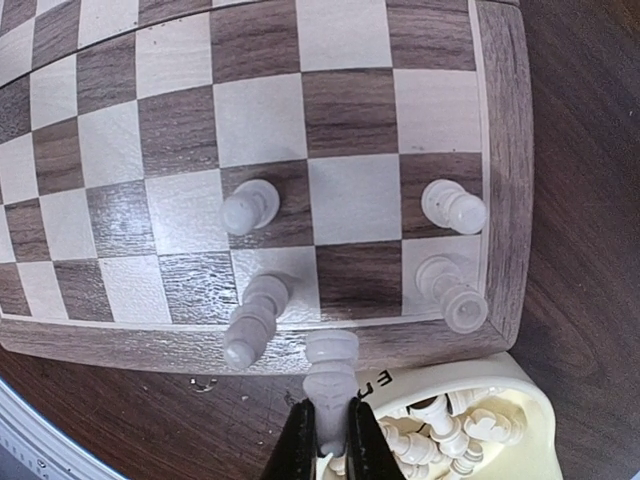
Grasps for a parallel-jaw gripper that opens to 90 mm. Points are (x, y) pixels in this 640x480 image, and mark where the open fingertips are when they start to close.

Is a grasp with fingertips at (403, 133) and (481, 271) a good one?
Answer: No

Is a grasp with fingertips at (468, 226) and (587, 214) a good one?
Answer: No

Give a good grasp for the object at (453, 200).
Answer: [[400, 207], [489, 200]]

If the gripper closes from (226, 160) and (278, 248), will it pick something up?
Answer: Yes

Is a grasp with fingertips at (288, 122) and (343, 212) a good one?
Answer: No

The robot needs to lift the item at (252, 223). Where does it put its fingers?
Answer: [[208, 203], [310, 200]]

